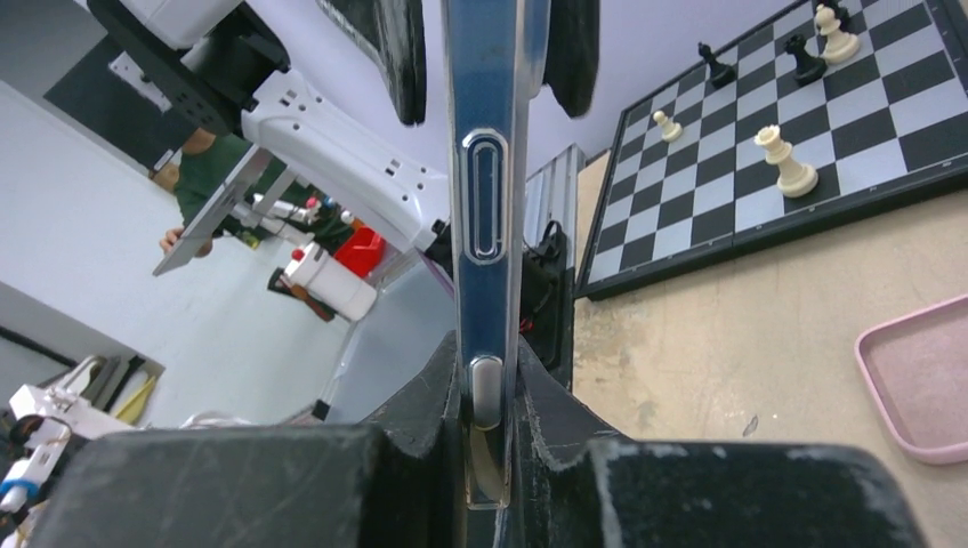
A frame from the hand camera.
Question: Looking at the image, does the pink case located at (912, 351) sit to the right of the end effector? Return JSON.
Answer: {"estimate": true}

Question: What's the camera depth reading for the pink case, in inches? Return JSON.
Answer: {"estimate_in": 10}

